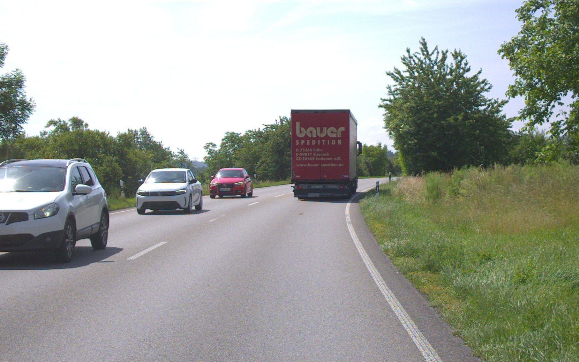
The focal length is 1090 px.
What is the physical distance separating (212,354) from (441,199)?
27.0m

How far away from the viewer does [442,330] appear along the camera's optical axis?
1027 cm

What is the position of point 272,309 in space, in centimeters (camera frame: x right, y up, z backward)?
(-19, -136, -1163)

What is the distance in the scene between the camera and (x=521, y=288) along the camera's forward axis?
39.1 feet

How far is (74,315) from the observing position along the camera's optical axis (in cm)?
1108

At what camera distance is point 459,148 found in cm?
7023

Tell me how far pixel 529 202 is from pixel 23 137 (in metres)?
31.1

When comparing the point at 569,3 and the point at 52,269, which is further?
the point at 569,3

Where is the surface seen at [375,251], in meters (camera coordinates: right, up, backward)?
(1.55, -1.25, -19.57)

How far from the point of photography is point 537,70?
28454 mm

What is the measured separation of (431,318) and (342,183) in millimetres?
38970

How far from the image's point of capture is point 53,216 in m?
17.3

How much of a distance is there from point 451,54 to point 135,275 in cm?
5630

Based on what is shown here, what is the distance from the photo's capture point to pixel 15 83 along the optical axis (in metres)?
52.1

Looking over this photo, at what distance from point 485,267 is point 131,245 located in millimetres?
8305

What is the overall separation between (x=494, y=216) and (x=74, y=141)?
38421 mm

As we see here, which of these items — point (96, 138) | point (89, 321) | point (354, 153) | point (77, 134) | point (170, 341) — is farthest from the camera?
point (77, 134)

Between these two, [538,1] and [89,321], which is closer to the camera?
[89,321]

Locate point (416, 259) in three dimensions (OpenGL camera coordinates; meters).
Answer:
(2.00, -1.23, -17.31)

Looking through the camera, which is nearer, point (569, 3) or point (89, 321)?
point (89, 321)

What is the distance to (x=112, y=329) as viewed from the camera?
33.6ft

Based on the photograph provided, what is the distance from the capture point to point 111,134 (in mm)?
62380

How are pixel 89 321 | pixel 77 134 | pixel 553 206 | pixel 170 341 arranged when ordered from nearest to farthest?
pixel 170 341
pixel 89 321
pixel 553 206
pixel 77 134
